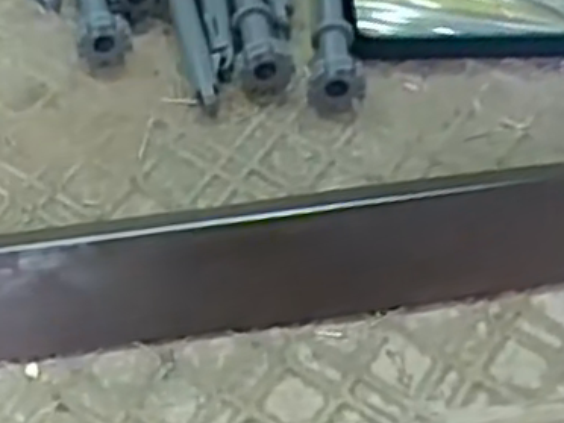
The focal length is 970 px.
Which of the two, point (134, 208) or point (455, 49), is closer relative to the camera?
point (134, 208)

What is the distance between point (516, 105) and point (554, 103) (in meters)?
0.01

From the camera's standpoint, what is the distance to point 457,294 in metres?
0.32

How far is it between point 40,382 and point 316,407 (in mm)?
85

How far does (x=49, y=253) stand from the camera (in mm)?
291

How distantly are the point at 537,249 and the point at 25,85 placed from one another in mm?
191

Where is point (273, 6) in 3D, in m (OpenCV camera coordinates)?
(-0.004, -0.079, 0.383)

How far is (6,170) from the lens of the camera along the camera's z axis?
338 mm

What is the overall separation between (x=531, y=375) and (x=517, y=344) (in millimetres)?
11

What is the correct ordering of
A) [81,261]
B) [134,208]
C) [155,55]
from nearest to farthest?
[81,261] < [134,208] < [155,55]

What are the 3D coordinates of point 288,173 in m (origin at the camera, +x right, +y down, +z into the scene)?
(0.002, -0.013, 0.350)

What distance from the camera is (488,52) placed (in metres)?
0.39

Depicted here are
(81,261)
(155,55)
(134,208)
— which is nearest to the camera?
(81,261)

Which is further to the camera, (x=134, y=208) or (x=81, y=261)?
(x=134, y=208)

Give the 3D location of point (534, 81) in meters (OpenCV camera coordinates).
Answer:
(0.093, -0.048, 0.384)

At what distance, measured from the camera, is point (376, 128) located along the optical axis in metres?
0.36

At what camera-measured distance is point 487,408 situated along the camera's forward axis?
0.993 feet

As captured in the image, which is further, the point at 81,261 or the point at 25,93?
the point at 25,93

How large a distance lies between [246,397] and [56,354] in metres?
0.06

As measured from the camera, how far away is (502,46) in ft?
1.30

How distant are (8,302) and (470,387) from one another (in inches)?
5.71

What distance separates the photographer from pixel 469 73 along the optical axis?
384 mm

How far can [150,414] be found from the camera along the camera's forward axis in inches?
11.38
